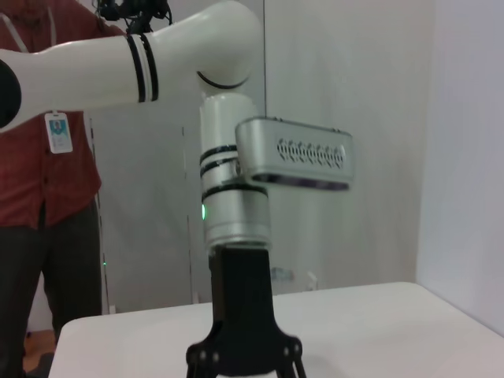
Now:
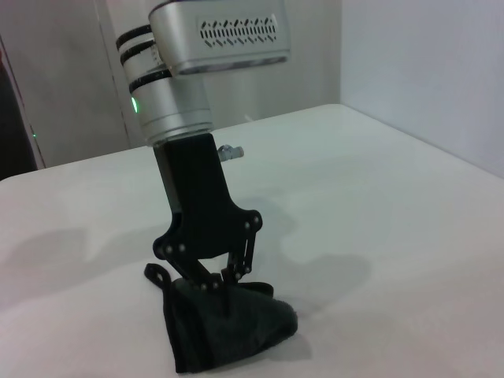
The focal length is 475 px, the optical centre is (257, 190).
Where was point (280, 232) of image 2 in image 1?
out of view
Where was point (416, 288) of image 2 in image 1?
out of view
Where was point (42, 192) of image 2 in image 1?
[105, 340]
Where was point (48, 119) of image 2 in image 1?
[120, 251]
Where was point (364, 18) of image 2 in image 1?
[444, 203]
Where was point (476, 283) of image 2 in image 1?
out of view
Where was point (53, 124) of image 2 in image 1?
[123, 257]
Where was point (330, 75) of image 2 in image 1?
[402, 247]
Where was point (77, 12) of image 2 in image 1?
[167, 160]
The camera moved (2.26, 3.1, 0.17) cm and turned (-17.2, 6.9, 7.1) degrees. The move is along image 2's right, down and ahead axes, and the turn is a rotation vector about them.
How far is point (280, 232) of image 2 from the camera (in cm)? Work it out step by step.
Same point in image 1: out of view, so can't triangulate
Depth by eye ≈ 52.5 cm
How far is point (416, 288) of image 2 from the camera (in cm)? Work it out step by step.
Same point in image 1: out of view, so can't triangulate
Depth by eye ≈ 43.2 cm
